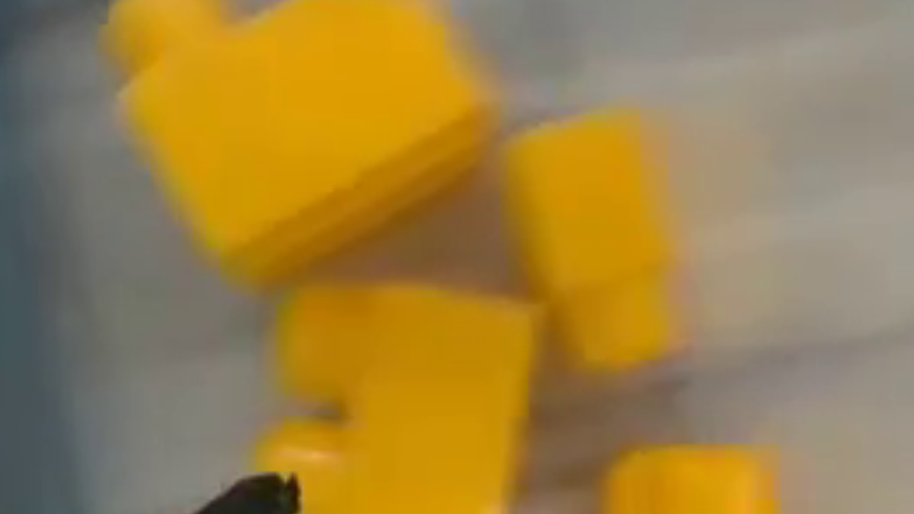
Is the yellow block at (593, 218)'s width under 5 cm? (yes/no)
Yes

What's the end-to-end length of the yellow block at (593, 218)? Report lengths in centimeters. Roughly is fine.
6 cm

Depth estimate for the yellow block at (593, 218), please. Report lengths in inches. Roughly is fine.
10 in

